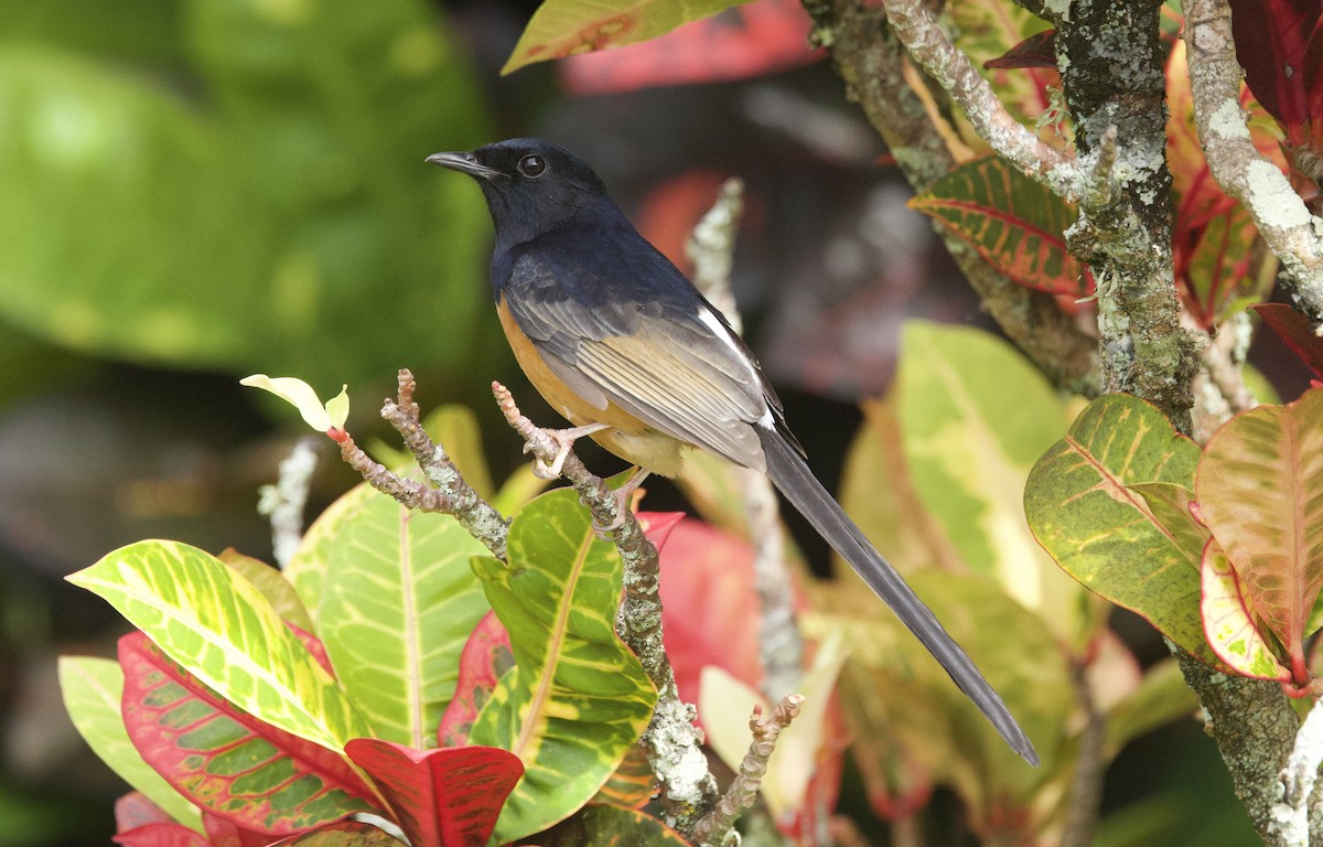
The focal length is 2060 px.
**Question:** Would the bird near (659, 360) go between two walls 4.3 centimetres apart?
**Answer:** no

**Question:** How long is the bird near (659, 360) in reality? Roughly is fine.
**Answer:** approximately 23 centimetres

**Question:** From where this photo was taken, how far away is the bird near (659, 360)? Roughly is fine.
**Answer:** approximately 57 centimetres

